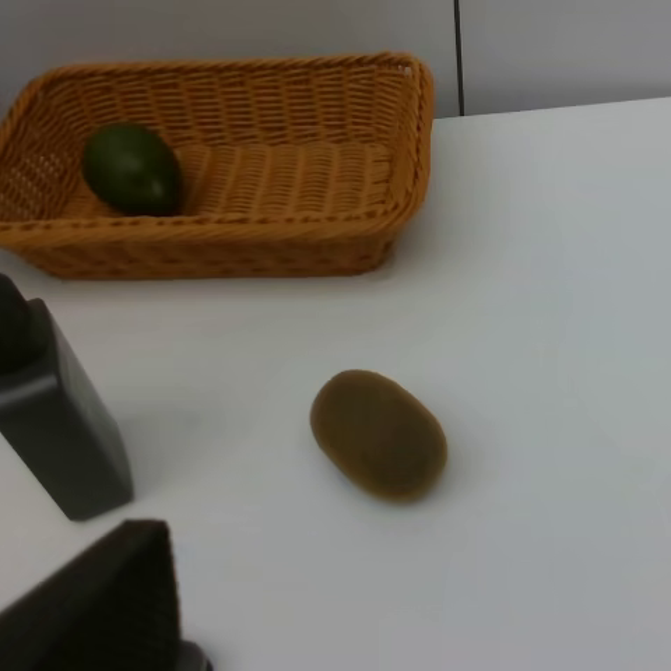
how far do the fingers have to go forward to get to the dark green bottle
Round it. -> 0.24 m
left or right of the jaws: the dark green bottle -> left
